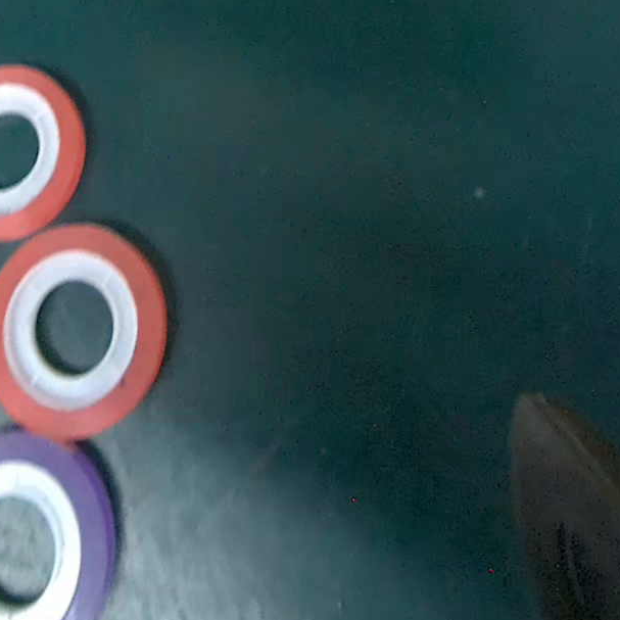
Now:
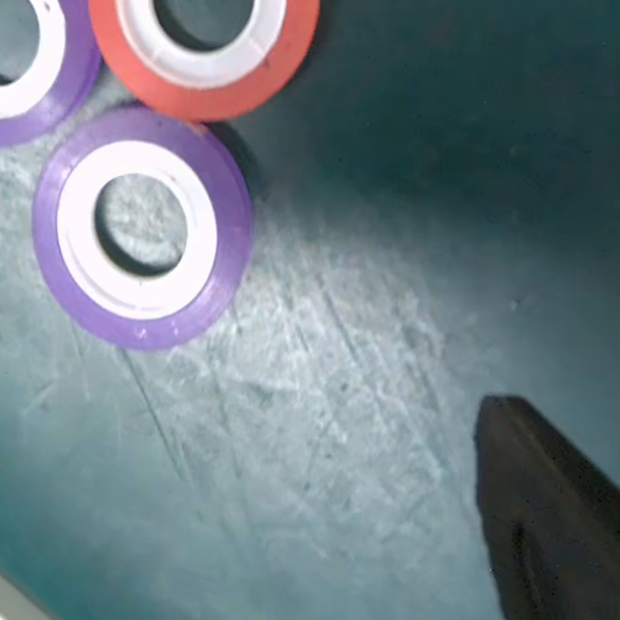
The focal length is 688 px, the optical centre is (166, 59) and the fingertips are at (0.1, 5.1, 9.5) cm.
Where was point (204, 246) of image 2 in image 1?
[69, 568]
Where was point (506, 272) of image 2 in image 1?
[330, 570]
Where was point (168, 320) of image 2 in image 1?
out of view
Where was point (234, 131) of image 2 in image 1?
[97, 448]
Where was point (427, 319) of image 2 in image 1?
out of view
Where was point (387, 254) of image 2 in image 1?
[232, 562]
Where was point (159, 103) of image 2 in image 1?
[35, 425]
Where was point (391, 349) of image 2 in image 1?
out of view
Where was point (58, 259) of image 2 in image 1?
out of view
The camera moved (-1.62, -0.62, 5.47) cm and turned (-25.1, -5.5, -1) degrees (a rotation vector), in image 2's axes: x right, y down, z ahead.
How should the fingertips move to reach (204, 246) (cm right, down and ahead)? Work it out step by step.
In image 1: (69, 568)
Lens distortion: small
Without the rotation = (69, 568) rotated by (25.1, 5.5, 1) degrees = (143, 195)
Parallax in x = 143 - 204 = -61 px
Pixels from centre = 143 - 166 = -23 px
Depth = (focal length · move right - pixels from centre · move ahead) / parallax = (688 · (-1.62) - (-23) · 5.47) / (-61) = (-1114.56 - (-125.81)) / (-61) = -988.75 / (-61) = 16.2 cm
Right of the camera ≈ 0.9 cm
Down from the camera ≈ 4.1 cm
From the fingertips = (right, down, depth) - fingertips = (0.9, 4.1, 16.2) - (0.1, 5.1, 9.5) = (0.8, -1.0, 6.7) cm
If I closed now, would that point be between the fingertips? no
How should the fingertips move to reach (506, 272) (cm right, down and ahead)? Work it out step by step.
In image 1: (330, 570)
Lens distortion: small
Without the rotation = (330, 570) rotated by (25.1, 5.5, 1) degrees = (360, 208)
Parallax in x = 360 - 506 = -146 px
Pixels from centre = 360 - 166 = 194 px
Depth = (focal length · move right - pixels from centre · move ahead) / parallax = (688 · (-1.62) - 194 · 5.47) / (-146) = (-1114.56 - 1061.18) / (-146) = -2175.74 / (-146) = 14.9 cm
Right of the camera ≈ 7.3 cm
Down from the camera ≈ 4.3 cm
From the fingertips = (right, down, depth) - fingertips = (7.3, 4.3, 14.9) - (0.1, 5.1, 9.5) = (7.2, -0.8, 5.4) cm
If I closed now, would that point be between the fingertips? no
